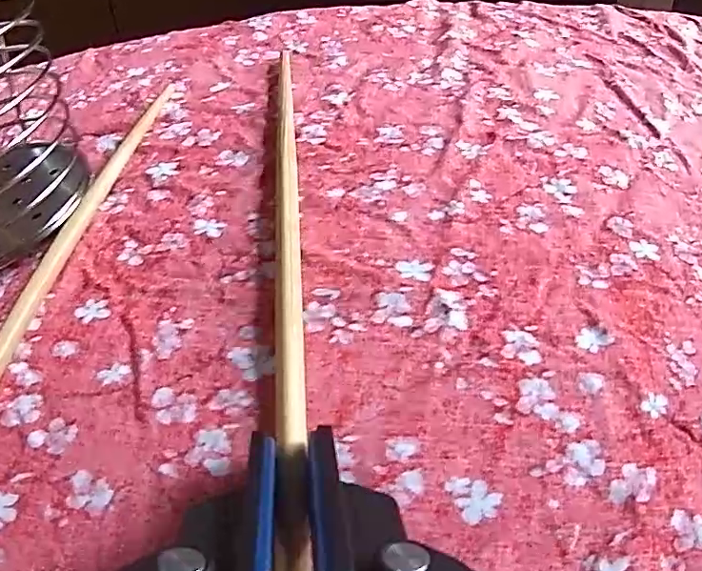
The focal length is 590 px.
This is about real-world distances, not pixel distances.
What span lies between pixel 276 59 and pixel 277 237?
0.397 feet

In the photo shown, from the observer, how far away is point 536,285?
0.163 m

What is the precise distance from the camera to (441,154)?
8.00 inches

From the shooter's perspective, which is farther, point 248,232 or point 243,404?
point 248,232

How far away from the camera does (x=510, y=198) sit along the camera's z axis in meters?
0.189

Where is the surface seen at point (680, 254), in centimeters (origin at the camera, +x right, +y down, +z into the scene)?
(10.9, -1.1, 17.2)

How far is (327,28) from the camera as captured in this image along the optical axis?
274mm

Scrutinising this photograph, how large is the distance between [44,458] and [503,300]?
12.8 cm

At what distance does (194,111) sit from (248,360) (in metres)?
0.125

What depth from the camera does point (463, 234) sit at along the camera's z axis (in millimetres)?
176

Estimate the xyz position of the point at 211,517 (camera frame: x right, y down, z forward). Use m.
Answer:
(-0.022, 0.038, 0.090)

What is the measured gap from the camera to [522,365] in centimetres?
14.4

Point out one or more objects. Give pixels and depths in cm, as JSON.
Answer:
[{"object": "loose chopstick", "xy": [3, 338], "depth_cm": 14.2}]

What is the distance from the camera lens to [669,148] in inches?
8.31

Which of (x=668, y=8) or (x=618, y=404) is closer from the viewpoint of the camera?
(x=618, y=404)

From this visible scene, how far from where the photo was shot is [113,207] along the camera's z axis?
18.8 cm

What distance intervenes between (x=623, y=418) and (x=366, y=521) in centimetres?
7.8

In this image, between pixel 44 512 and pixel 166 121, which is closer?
pixel 44 512
